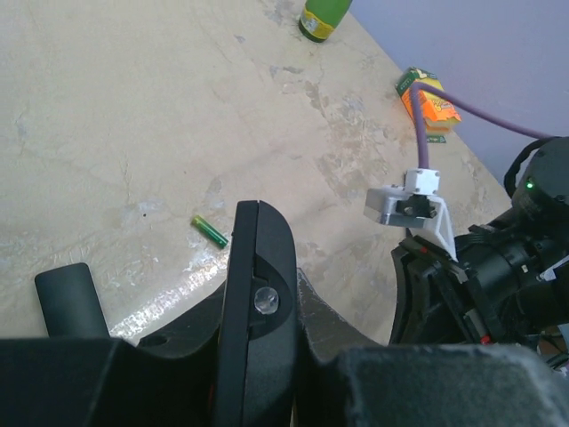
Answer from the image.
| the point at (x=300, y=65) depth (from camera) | 57.0cm |
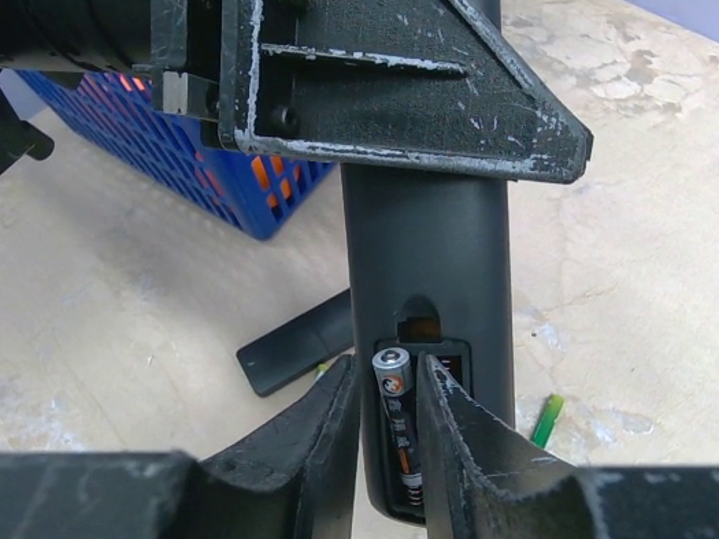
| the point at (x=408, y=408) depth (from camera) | 14.0cm |
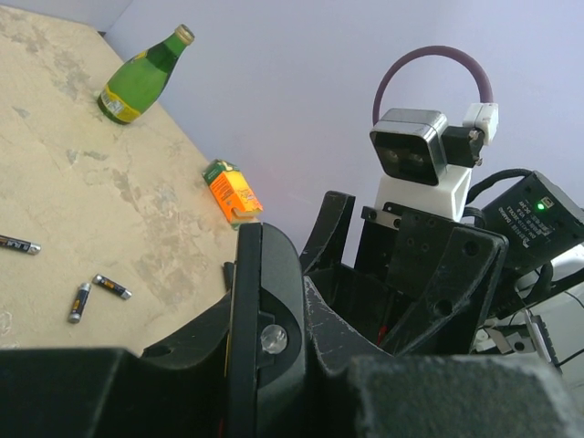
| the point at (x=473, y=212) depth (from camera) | 26.3cm |
